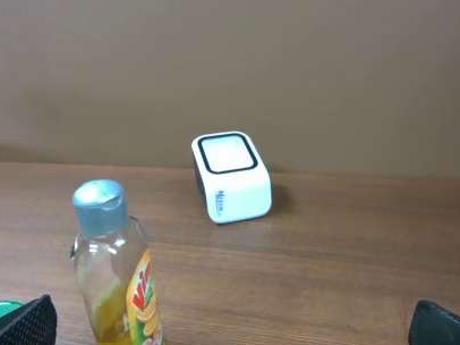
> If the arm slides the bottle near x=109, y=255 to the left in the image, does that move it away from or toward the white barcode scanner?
away from
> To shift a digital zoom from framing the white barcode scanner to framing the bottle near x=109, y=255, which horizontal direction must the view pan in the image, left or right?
left
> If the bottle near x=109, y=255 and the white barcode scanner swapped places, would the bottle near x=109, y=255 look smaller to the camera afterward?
yes
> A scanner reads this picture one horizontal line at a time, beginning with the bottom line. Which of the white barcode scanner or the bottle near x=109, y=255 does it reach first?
the bottle
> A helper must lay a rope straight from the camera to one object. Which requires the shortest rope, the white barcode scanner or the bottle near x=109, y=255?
the bottle
